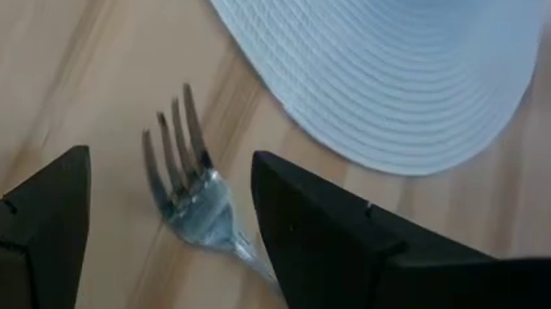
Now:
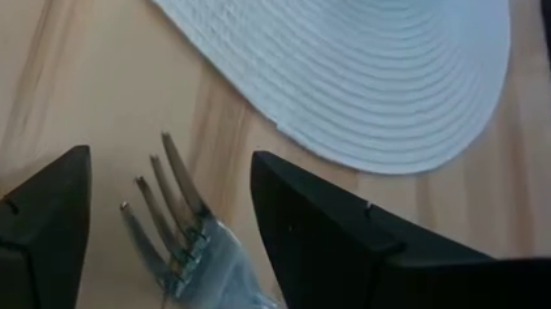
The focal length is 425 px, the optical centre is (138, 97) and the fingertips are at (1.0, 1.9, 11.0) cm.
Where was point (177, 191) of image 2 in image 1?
[187, 136]
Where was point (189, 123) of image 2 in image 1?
[207, 89]
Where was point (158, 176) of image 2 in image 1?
[175, 118]
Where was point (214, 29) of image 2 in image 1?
[244, 12]
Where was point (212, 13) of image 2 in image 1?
out of view
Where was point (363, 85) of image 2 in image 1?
[372, 87]
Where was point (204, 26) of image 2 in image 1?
[235, 8]
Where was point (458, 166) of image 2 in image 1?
[450, 177]
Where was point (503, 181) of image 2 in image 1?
[491, 200]
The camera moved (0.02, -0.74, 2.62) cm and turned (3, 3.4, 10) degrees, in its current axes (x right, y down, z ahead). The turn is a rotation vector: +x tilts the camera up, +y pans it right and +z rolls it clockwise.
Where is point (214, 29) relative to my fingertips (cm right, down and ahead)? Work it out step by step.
In image 1: (244, 12)
Lens distortion: small
Corrected for the turn = (244, 12) rotated by (-3, -3.4, -10) degrees = (203, 21)
Parallax in x = 203 - 214 = -11 px
Pixels from centre = 203 - 138 = 65 px
Depth = (focal length * move right - pixels from centre * move ahead) / parallax = (425 * 0.02 - 65 * 2.62) / (-11) = (8.5 - 170.3) / (-11) = -161.8 / (-11) = 14.7 cm
Right of the camera = (x - centre x) * depth / focal length = (214 - 138) * 14.7 / 425 = 2.6 cm
Down from the camera = (y - centre y) * depth / focal length = (29 - 97) * 14.7 / 425 = -2.4 cm
Offset = (right, down, depth) - fingertips = (2.6, -2.4, 14.7) - (1.0, 1.9, 11.0) = (1.6, -4.3, 3.7) cm
Between the fingers? no
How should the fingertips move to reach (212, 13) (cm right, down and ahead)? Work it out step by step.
In image 1: out of view, so can't triangulate
Depth ≈ 15.3 cm
Right of the camera = (x - centre x) * depth / focal length = (212 - 138) * 15.3 / 425 = 2.7 cm
Down from the camera = (y - centre y) * depth / focal length = (13 - 97) * 15.3 / 425 = -3.0 cm
Offset = (right, down, depth) - fingertips = (2.7, -3.0, 15.3) - (1.0, 1.9, 11.0) = (1.7, -4.9, 4.3) cm
Between the fingers? no
